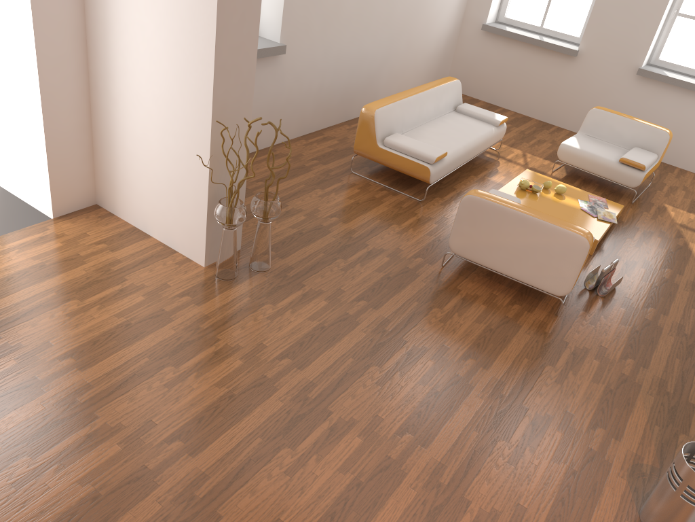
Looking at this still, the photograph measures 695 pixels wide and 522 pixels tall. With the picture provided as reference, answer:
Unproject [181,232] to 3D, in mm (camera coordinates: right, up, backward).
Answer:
(-1110, 193, -4025)

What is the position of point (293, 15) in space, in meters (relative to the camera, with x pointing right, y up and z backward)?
(-0.49, 2.21, -5.42)

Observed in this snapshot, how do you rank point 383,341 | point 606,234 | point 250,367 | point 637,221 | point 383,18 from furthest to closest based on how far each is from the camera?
point 383,18 → point 637,221 → point 606,234 → point 383,341 → point 250,367

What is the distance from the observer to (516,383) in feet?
11.7

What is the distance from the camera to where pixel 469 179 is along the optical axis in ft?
20.0

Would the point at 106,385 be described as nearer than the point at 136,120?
Yes

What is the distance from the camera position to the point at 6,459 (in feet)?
8.47

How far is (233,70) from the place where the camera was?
346 cm

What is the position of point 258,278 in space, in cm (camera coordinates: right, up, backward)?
(-59, -12, -402)

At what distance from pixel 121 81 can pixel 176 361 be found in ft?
6.04

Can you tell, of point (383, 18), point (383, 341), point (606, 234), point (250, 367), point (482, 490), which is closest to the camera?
point (482, 490)

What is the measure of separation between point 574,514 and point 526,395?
2.53 feet

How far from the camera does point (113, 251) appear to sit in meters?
4.01

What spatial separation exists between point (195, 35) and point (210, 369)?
1829 mm

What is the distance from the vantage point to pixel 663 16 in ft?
23.4

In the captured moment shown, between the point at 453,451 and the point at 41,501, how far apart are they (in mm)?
1871

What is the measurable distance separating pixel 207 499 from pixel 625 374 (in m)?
2.67

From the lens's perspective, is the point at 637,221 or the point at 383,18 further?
the point at 383,18

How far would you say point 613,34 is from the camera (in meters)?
7.44

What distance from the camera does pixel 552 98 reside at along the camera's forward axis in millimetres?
8123

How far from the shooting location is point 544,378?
3641 millimetres

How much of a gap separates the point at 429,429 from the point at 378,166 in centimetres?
339

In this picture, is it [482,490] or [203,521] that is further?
[482,490]
